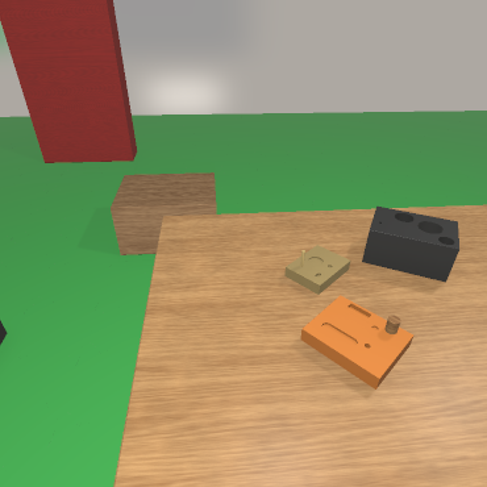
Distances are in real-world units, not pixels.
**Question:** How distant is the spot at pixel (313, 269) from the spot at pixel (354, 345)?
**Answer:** 179 millimetres

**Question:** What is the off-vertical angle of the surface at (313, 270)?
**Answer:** 87°

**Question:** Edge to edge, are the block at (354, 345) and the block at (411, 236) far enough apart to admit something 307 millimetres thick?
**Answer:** no

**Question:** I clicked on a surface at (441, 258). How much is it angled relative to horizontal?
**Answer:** 90°

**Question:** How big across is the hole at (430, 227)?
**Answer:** 46 millimetres

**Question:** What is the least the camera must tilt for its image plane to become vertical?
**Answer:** 34°

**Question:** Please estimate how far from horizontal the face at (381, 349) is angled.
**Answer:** 0°

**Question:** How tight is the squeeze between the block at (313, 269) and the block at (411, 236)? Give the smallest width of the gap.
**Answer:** 40 millimetres

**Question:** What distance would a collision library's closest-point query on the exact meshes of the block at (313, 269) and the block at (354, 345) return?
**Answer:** 39 millimetres

